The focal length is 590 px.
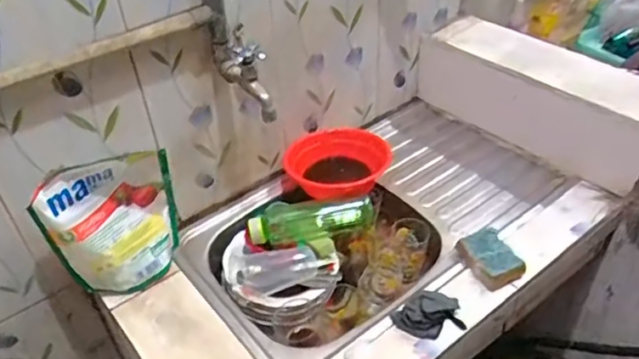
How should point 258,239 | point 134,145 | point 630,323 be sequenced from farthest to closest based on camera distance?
point 630,323, point 258,239, point 134,145

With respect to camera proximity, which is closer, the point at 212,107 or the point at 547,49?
the point at 212,107

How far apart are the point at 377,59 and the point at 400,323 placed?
1.813 ft

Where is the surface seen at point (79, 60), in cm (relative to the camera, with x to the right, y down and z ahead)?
(-31.9, -15.8, 77.2)

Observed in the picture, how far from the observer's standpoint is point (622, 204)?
105.7cm

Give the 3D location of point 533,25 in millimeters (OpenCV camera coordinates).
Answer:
(680, -489, 1880)

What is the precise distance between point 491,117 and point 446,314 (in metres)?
0.500

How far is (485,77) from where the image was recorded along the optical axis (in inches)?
47.19

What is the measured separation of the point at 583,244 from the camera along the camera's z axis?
3.443 feet

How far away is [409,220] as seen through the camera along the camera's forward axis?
109.4 centimetres

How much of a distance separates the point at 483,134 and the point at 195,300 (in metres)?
0.687

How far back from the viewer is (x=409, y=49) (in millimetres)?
1224

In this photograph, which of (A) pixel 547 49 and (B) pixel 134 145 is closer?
(B) pixel 134 145

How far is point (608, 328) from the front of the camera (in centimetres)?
116.8

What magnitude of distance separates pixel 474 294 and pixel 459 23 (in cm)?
57.6

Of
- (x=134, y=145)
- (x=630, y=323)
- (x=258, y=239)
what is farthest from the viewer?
(x=630, y=323)

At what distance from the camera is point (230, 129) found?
103.3 centimetres

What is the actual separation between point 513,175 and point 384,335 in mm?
471

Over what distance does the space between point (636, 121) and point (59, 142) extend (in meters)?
0.967

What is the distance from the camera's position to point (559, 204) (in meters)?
1.063

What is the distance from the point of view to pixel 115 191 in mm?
893

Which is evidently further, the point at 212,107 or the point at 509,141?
the point at 509,141

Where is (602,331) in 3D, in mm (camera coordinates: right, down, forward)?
(562, 302, 1173)
